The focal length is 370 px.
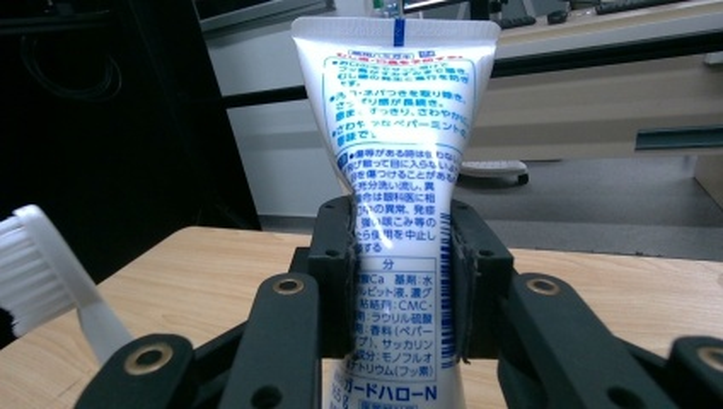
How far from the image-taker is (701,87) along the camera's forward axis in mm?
1019

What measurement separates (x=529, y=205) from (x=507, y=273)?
170.3 centimetres

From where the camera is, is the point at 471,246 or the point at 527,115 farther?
the point at 527,115

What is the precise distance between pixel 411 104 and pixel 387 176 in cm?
2.1

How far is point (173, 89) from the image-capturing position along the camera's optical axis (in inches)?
51.75

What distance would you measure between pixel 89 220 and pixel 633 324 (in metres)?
1.467

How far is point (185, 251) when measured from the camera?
0.551 m

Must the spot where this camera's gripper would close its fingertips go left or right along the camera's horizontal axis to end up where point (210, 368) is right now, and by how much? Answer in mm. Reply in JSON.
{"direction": "left", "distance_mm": 35}

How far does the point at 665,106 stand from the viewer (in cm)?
106.9

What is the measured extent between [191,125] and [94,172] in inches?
14.12

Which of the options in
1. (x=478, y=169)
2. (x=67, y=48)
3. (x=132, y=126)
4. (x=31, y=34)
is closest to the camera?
(x=31, y=34)

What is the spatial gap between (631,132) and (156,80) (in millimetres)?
1559

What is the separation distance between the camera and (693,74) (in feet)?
3.322

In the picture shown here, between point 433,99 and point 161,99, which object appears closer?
point 433,99

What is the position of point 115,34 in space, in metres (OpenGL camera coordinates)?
(-0.825, 0.569, -1.235)

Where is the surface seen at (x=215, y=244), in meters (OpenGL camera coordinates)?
(-0.216, -0.060, -0.552)

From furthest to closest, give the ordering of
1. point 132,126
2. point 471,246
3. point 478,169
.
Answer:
point 478,169 > point 132,126 > point 471,246

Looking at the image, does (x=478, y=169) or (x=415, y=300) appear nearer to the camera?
(x=415, y=300)

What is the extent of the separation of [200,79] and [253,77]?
20.7 cm

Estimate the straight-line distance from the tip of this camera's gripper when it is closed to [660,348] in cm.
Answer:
28.8

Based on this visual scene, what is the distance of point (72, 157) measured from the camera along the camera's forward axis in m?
1.170

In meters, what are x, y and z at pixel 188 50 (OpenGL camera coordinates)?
(-0.612, 0.547, -1.309)

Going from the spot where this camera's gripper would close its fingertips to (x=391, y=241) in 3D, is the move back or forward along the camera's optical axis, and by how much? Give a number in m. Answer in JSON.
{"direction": "back", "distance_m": 0.026}

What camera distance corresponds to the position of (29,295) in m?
0.108

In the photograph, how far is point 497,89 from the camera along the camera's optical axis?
3.995ft

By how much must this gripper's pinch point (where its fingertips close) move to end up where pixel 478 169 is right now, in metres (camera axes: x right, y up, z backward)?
(0.571, 0.178, -1.717)

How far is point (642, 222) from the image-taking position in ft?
4.476
